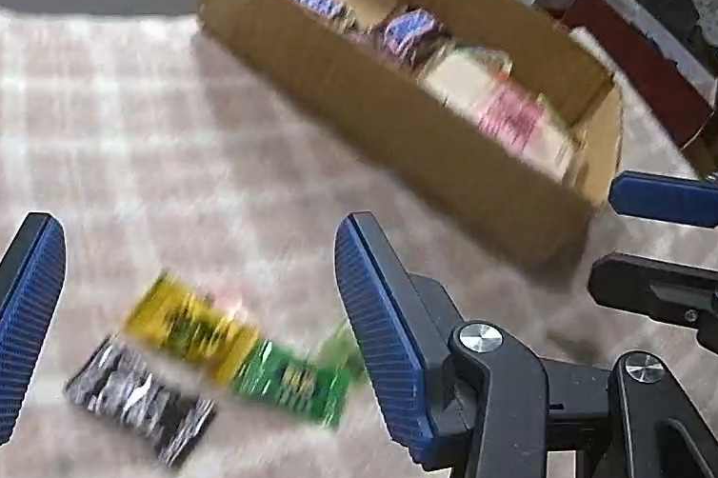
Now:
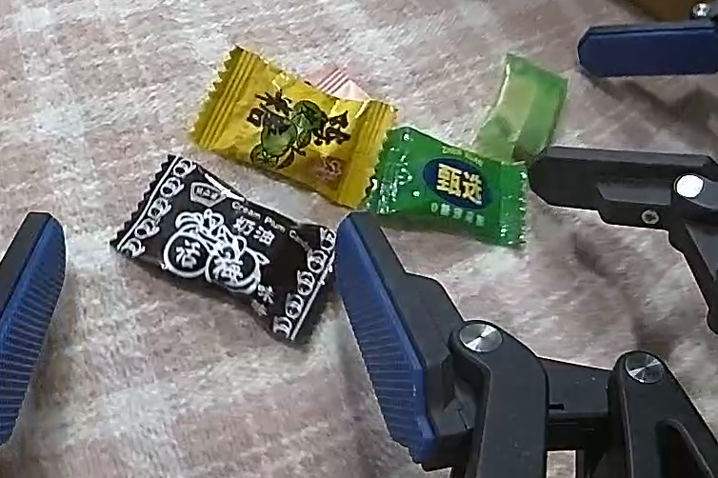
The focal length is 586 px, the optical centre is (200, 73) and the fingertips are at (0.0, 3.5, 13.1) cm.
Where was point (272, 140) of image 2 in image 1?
[177, 335]
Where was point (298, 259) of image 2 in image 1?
[180, 417]
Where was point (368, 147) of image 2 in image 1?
[239, 351]
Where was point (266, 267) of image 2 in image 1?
[160, 418]
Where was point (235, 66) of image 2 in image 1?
[161, 281]
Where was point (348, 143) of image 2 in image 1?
[225, 347]
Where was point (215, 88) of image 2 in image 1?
[145, 294]
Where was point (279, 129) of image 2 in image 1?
[183, 329]
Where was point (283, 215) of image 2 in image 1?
[176, 387]
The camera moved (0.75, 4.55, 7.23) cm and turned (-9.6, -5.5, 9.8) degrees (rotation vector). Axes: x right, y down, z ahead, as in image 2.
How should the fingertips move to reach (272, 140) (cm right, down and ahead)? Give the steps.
Match in image 1: (177, 335)
Lens distortion: too large to triangulate
Depth: about 14.3 cm
Right of the camera = (x - centre x) * depth / focal length = (272 - 200) * 14.3 / 586 = 1.8 cm
Down from the camera = (y - centre y) * depth / focal length = (140 - 73) * 14.3 / 586 = 1.6 cm
From the fingertips = (right, down, depth) - fingertips = (1.8, 1.6, 14.3) - (0.0, 3.5, 13.1) = (1.8, -1.9, 1.2) cm
If I closed now, would that point be between the fingertips? no
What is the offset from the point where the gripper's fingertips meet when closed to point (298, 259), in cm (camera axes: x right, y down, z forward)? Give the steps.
Match in image 1: (180, 417)
Lens distortion: too large to triangulate
Depth: about 12.5 cm
Right of the camera: about 2.2 cm
Down from the camera: about 4.2 cm
From the fingertips = (right, down, depth) - fingertips = (2.2, 4.2, 12.5) - (0.0, 3.5, 13.1) = (2.2, 0.7, -0.6) cm
If I closed now, would that point be between the fingertips? maybe
